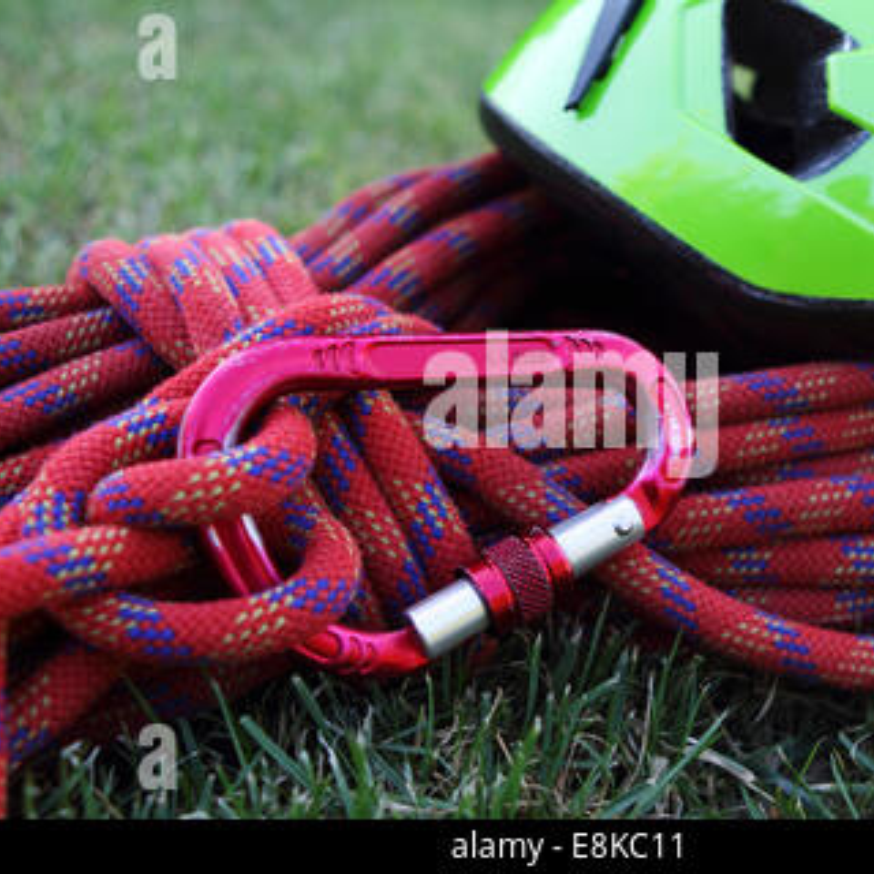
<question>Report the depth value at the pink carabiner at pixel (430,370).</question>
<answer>31.4 centimetres.</answer>
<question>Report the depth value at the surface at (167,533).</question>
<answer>29.2 centimetres.</answer>
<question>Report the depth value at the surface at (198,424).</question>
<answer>29.7 centimetres.</answer>
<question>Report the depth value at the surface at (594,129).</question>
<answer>35.7 centimetres.</answer>
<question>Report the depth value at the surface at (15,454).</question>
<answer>32.3 centimetres.</answer>
